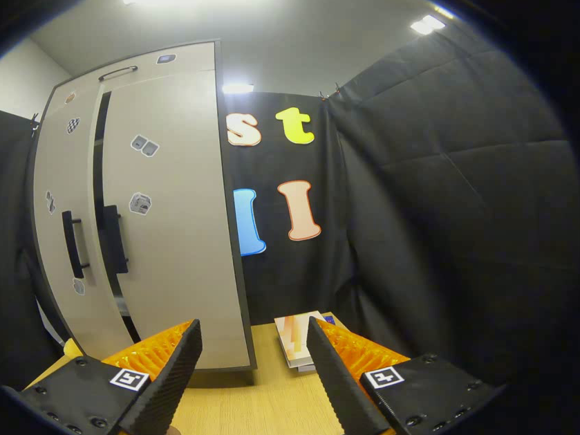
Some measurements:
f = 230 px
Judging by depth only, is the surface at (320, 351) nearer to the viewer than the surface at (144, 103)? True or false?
true
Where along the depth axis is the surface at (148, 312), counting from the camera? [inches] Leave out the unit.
13.0
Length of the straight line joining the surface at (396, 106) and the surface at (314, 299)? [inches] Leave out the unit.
42.4
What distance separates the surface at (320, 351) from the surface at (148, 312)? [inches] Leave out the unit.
15.3
